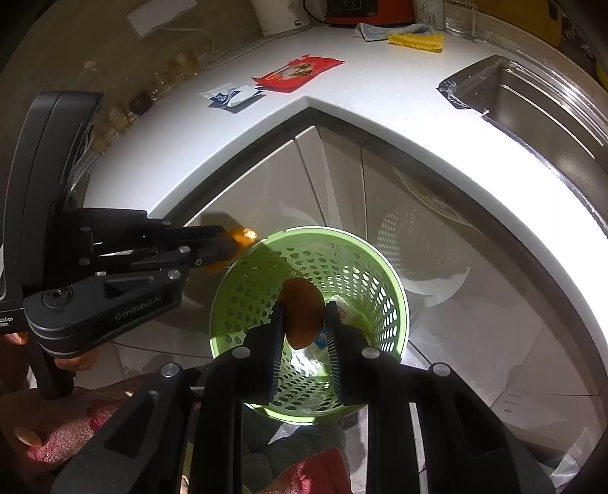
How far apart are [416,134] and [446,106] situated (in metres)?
0.07

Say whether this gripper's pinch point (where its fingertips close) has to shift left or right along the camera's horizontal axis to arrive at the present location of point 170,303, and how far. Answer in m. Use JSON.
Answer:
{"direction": "left", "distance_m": 0.064}

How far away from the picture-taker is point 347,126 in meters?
0.24

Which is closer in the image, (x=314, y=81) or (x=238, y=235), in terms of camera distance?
(x=238, y=235)

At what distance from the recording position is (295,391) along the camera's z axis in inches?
13.37

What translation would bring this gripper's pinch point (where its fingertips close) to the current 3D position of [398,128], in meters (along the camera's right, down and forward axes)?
(0.081, -0.142, 0.043)

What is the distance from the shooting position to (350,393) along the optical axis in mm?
64

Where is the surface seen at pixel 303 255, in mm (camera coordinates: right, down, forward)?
(-1, 9, 383)

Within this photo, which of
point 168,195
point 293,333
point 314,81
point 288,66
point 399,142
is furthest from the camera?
point 288,66

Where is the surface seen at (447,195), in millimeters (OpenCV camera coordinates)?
(132, -50, 183)

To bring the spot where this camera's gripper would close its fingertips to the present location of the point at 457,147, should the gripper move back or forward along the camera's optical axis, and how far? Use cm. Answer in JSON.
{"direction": "forward", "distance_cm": 2.0}

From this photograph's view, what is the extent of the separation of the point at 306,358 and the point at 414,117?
474 mm

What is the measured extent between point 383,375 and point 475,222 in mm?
181

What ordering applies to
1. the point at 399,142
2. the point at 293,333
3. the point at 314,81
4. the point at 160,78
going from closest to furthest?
the point at 293,333 < the point at 399,142 < the point at 314,81 < the point at 160,78

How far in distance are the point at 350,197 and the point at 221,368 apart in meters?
0.35

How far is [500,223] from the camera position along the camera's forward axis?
0.463 feet

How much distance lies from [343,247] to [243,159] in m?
0.18

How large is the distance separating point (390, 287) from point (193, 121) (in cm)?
37.0

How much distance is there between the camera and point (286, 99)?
0.24 m

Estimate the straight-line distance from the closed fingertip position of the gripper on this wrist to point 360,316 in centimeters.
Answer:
36.5

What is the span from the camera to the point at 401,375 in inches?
2.43

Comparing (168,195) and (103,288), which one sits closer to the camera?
(103,288)

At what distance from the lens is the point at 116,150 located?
403mm

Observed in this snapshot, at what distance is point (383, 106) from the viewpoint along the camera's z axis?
190mm

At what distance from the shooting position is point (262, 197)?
32.3cm

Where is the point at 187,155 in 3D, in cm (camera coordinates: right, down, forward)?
(-14.0, -11.3, 24.1)

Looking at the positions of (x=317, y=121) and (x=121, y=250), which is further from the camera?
(x=317, y=121)
